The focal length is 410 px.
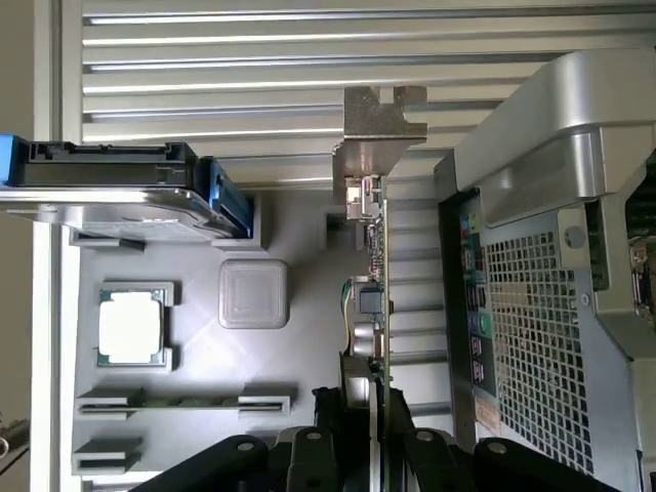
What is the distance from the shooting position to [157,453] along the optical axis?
29.1 cm

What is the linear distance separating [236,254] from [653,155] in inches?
9.79

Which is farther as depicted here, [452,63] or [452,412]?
[452,63]

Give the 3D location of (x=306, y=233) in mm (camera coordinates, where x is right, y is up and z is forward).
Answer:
(-15, 14, 311)

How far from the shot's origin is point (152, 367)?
288mm

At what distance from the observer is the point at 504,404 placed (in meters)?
0.247

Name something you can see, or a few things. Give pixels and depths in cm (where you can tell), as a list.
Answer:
- gpu [374,298]: 14.3 cm
- open grey steel computer case [554,257]
- square silver-lidded processor [131,326]: 28.6 cm
- thin narrow memory stick [185,403]: 28.4 cm
- grey moulded parts tray [206,354]: 30.0 cm
- slatted aluminium table [206,60]: 32.6 cm

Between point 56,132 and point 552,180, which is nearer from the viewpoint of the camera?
point 552,180

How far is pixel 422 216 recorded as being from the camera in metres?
0.320

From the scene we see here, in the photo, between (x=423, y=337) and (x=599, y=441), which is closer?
(x=599, y=441)

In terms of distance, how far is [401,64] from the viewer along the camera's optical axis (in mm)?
331

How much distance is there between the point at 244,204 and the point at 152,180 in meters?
0.097

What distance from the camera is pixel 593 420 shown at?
166mm

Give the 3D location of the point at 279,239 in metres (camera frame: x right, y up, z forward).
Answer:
(-0.037, 0.009, 0.309)

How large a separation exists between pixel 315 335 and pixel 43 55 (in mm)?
311

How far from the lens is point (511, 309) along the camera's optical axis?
0.232m

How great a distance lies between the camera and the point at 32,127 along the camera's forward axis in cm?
33.7

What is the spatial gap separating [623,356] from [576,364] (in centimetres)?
3.0
